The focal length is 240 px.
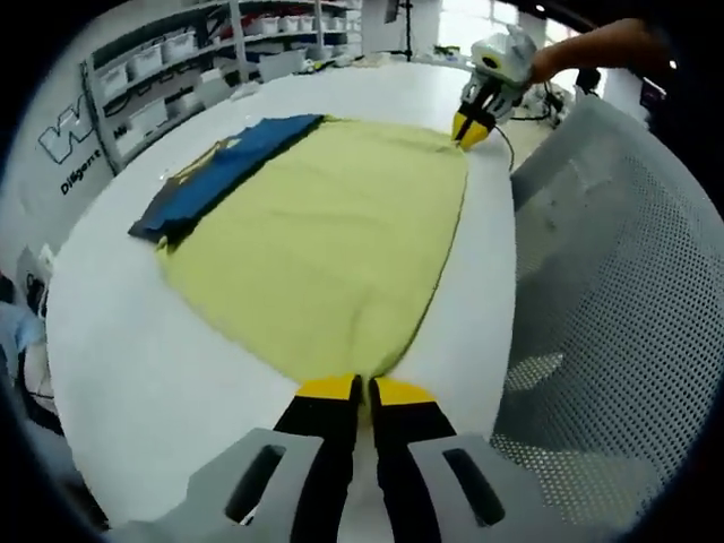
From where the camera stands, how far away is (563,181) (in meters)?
0.157

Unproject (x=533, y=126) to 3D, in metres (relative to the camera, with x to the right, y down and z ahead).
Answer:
(2.756, -2.401, 2.716)

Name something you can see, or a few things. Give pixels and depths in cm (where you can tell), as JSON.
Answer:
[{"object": "white table", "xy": [136, 339]}, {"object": "pale yellow garment", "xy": [328, 238], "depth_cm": 18.6}]

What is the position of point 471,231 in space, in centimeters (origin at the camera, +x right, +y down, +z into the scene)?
(8.8, -3.4, 18.8)

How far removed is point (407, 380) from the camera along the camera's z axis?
0.404ft

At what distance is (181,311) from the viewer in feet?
0.492

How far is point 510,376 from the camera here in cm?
12.1

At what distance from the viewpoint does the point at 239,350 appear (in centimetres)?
13.4

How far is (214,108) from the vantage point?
2.320ft

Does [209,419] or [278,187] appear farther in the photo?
[278,187]

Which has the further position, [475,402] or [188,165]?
[188,165]

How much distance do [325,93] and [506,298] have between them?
672 millimetres

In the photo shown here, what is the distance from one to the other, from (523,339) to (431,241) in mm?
101

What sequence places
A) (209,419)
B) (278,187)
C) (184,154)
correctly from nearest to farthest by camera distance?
(209,419), (278,187), (184,154)

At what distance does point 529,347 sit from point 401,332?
0.086 metres

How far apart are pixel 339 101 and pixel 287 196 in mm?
392

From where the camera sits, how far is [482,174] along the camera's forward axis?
0.244 metres

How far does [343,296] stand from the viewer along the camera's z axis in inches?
6.07
